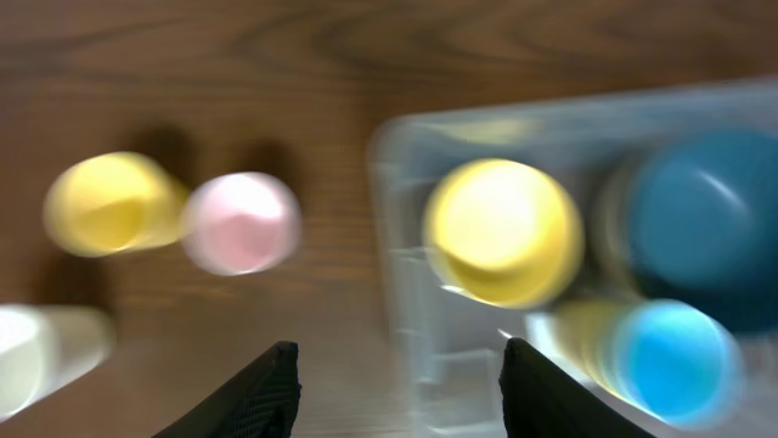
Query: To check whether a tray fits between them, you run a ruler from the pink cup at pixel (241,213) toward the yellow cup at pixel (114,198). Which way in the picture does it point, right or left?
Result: left
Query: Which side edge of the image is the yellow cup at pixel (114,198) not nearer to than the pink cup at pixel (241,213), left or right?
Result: right
